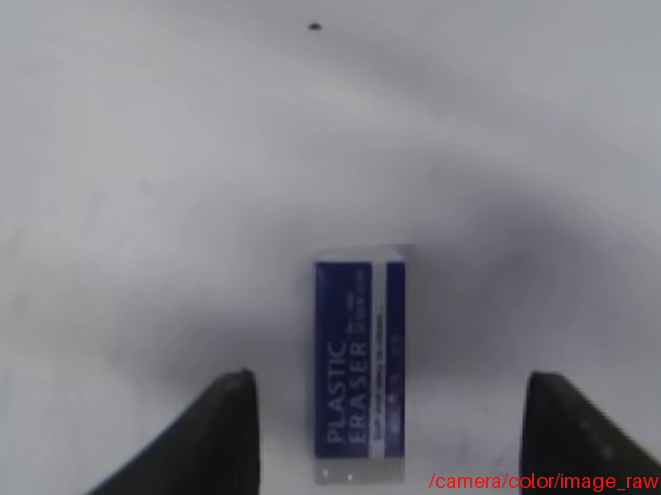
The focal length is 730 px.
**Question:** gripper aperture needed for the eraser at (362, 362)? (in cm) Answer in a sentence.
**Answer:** The eraser at (362, 362) is roughly 1.9 cm across.

